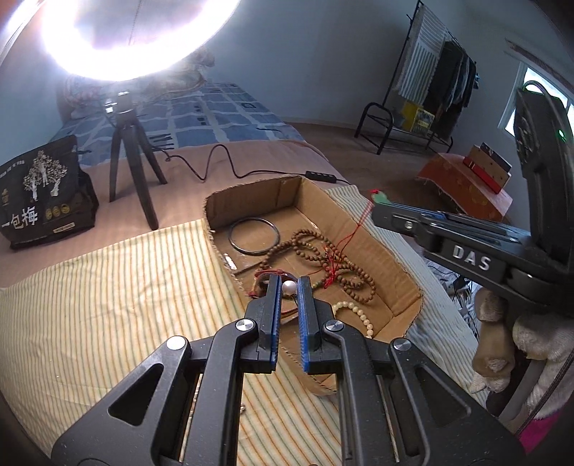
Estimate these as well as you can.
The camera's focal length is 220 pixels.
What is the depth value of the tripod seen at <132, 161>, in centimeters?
Its depth is about 24.1 cm.
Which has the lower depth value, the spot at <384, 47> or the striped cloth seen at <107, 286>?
The striped cloth seen at <107, 286> is closer to the camera.
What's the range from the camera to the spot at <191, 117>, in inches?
Estimated at 26.0 in.
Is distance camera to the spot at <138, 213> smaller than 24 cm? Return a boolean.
False
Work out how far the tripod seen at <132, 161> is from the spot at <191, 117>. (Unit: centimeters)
Around 53.0 cm, point to point.
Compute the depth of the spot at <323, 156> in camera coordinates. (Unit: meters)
Roughly 0.600 m.
